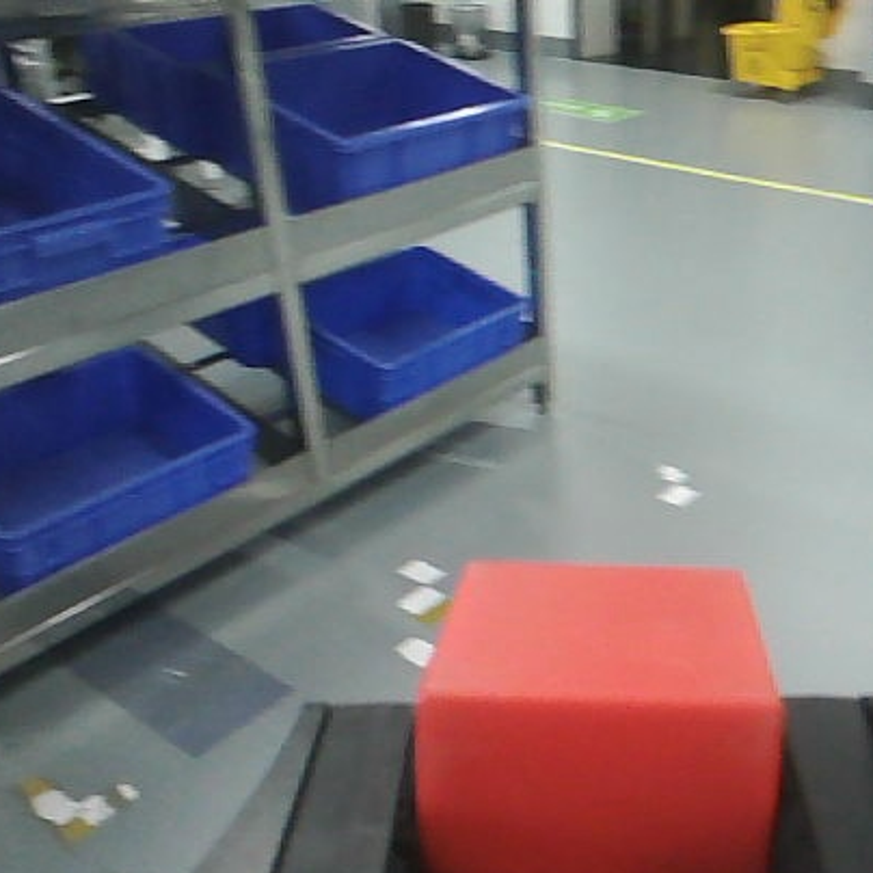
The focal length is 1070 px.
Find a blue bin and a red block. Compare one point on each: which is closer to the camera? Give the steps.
Blue bin: at (57, 465), depth ≈ 178.3 cm
Red block: at (599, 740), depth ≈ 10.3 cm
Depths: 10.3 < 178.3
Closer to the camera: red block
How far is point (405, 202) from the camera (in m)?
1.776
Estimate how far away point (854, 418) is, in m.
2.237
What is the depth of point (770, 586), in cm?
175.5
